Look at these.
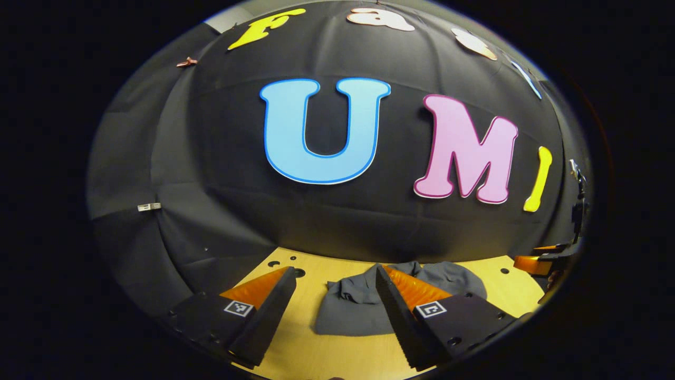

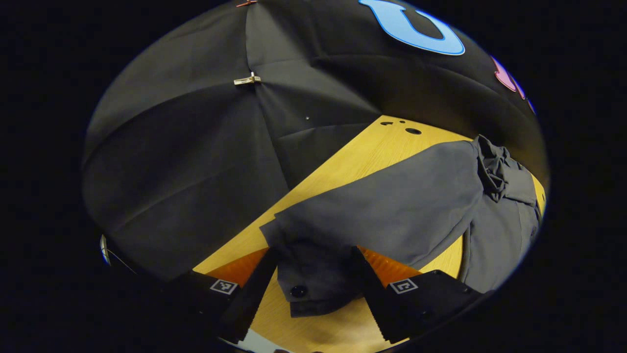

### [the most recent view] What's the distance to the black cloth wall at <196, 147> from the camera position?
Roughly 37.9 centimeters from the viewpoint.

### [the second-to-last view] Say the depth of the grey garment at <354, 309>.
About 34.5 centimeters from the camera.

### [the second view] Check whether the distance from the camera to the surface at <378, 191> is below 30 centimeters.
yes

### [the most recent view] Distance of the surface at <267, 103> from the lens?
It's about 48.7 centimeters away.

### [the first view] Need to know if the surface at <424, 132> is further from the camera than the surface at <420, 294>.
yes

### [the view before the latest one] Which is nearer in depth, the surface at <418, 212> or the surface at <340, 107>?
The surface at <340, 107> is nearer.

